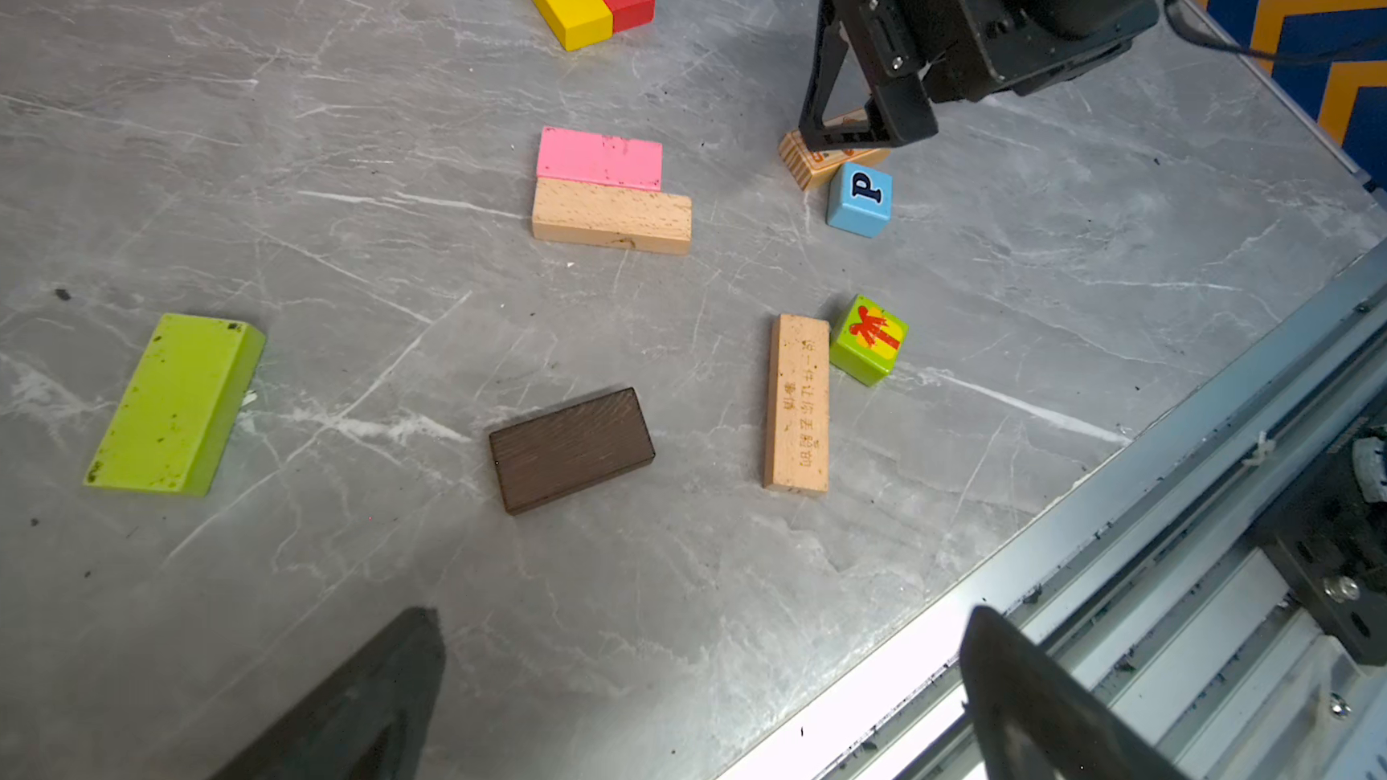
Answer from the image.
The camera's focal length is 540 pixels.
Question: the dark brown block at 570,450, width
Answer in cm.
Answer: It's about 3.2 cm across.

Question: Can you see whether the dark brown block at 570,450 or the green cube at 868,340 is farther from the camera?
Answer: That would be the green cube.

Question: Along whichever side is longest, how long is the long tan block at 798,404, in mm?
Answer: around 76 mm

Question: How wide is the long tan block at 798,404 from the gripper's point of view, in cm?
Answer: Around 2.8 cm, I'd say.

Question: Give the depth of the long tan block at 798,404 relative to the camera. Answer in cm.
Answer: I'd say 24.0 cm.

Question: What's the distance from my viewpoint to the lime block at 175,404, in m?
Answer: It's 0.195 m away.

